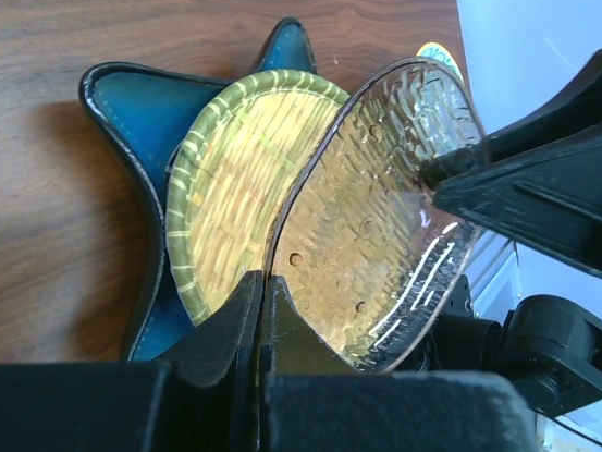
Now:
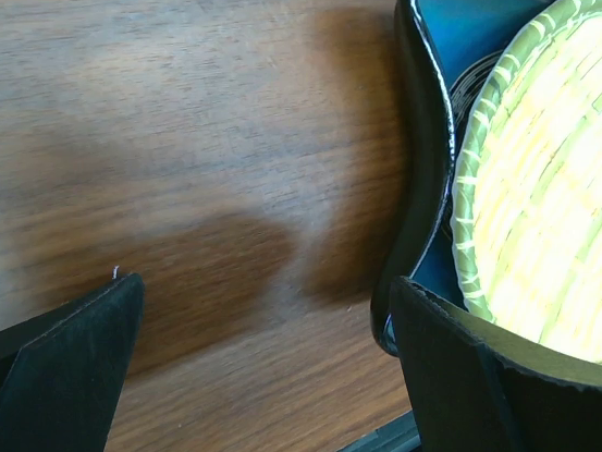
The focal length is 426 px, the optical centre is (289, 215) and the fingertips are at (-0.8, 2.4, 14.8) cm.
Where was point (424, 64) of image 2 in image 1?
[117, 149]
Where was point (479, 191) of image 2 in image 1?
[194, 240]
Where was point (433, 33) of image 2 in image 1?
[122, 122]
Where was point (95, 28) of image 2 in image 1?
out of view
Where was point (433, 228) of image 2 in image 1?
[157, 281]
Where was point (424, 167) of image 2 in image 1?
[150, 230]
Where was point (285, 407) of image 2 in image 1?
out of view
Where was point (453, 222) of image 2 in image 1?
[172, 271]
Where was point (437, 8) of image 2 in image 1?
[125, 101]
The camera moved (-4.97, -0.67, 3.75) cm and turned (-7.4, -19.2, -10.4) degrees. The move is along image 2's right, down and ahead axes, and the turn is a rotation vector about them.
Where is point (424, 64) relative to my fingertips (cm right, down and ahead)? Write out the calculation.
Same point in image 1: (117, 149)
Lens distortion: small
Corrected for the turn = (117, 149) rotated by (7.4, 19.2, 10.4) degrees = (284, 81)
Shift in x = 284 − 424 = -140 px
Pixels from centre = 284 − 289 = -5 px
Depth = (focal length × move right − pixels from centre × move ahead) ÷ shift = (426 × (-4.97) − (-5) × 3.75) ÷ (-140) = (-2117.22 − (-18.75)) ÷ (-140) = -2098.47 ÷ (-140) = 15.0 cm
Right of the camera = (x − centre x) × depth ÷ focal length = (424 − 289) × 15.0 ÷ 426 = 4.8 cm
Down from the camera = (y − centre y) × depth ÷ focal length = (64 − 215) × 15.0 ÷ 426 = -5.3 cm
From the fingertips = (right, down, depth) − fingertips = (4.8, -5.3, 15.0) − (-0.8, 2.4, 14.8) = (5.6, -7.7, 0.2) cm
Would the fingertips close on that exact spot? no
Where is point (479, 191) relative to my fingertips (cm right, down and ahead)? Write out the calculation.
Same point in image 1: (194, 240)
Lens distortion: small
Corrected for the turn = (194, 240) rotated by (7.4, 19.2, 10.4) degrees = (340, 180)
Shift in x = 340 − 479 = -139 px
Pixels from centre = 340 − 289 = 51 px
Depth = (focal length × move right − pixels from centre × move ahead) ÷ shift = (426 × (-4.97) − 51 × 3.75) ÷ (-139) = (-2117.22 − 191.25) ÷ (-139) = -2308.47 ÷ (-139) = 16.6 cm
Right of the camera = (x − centre x) × depth ÷ focal length = (479 − 289) × 16.6 ÷ 426 = 7.4 cm
Down from the camera = (y − centre y) × depth ÷ focal length = (191 − 215) × 16.6 ÷ 426 = -0.9 cm
From the fingertips = (right, down, depth) − fingertips = (7.4, -0.9, 16.6) − (-0.8, 2.4, 14.8) = (8.2, -3.3, 1.8) cm
Would the fingertips close on that exact spot? no
